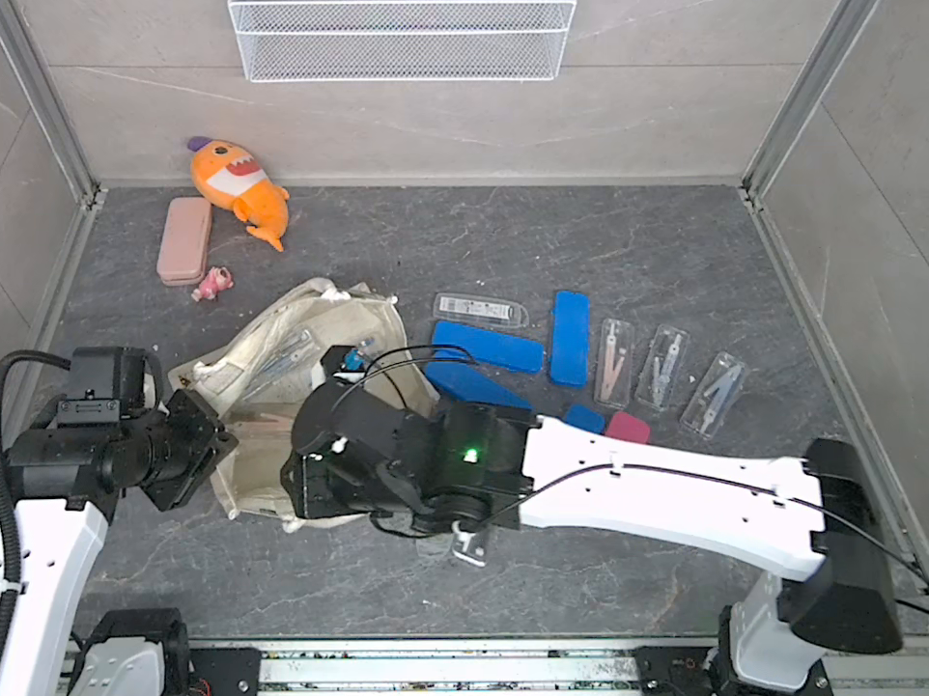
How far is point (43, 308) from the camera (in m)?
1.130
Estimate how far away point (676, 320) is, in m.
1.054
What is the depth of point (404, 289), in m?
1.097
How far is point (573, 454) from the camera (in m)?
0.474
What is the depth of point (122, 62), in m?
1.078
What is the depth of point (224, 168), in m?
1.126
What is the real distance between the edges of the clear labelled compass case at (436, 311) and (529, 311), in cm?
13.9
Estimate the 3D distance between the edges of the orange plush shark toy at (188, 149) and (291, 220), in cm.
21.3
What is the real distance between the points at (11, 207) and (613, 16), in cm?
92.3
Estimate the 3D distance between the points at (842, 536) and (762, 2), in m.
0.838
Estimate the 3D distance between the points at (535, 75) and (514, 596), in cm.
65.7
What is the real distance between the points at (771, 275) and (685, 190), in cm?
19.8
